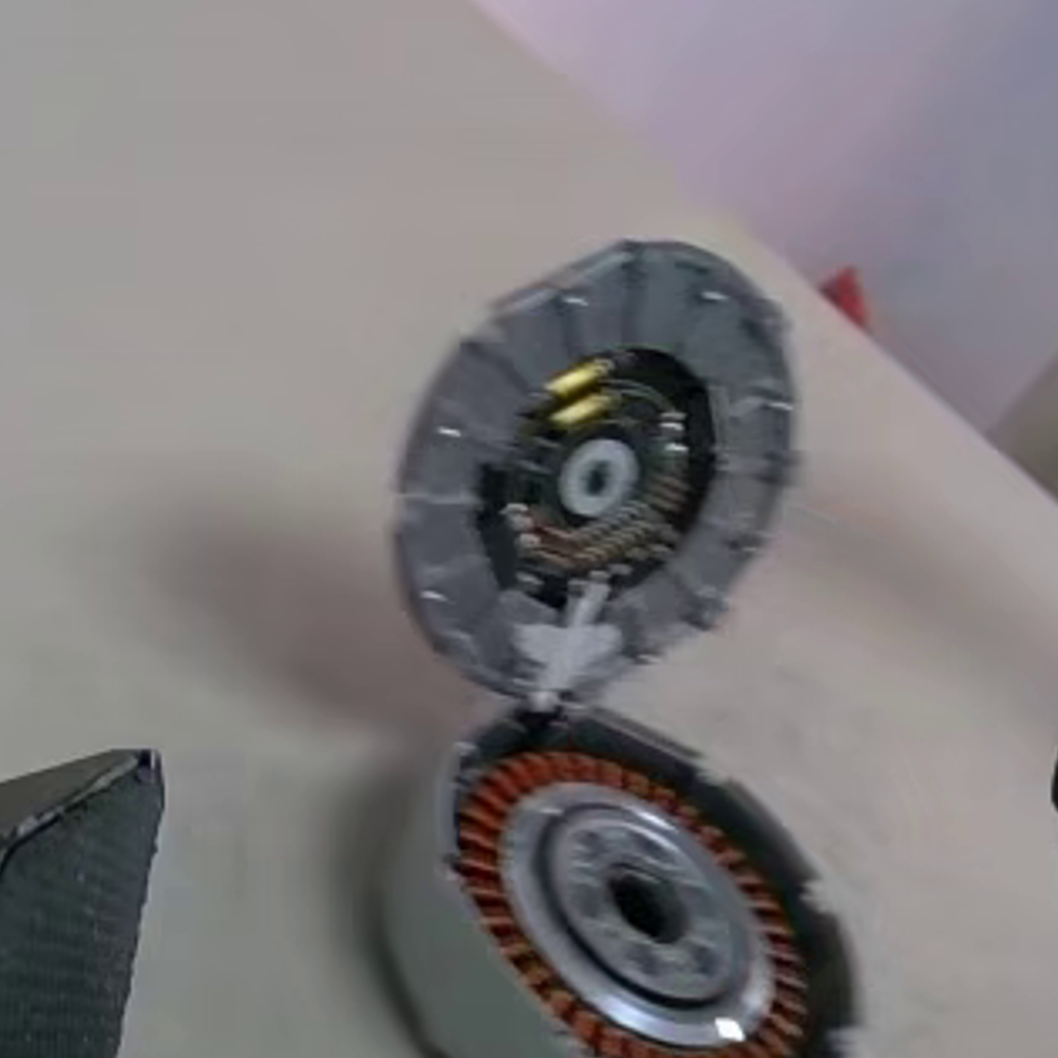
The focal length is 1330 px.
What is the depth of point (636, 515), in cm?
26.1
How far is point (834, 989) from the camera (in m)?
0.26
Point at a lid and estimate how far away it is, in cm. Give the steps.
Position in the image: (599, 461)
Edges: (469, 677), (719, 259)
Span in pixels = √((719 − 469)² + (677 − 259)²) = 487 px
Actual span ≈ 8.9 cm
Distance = focal length × actual span ÷ span in pixels = 1330 × 8.9 ÷ 487 = 24.3 cm
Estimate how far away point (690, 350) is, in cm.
24.5
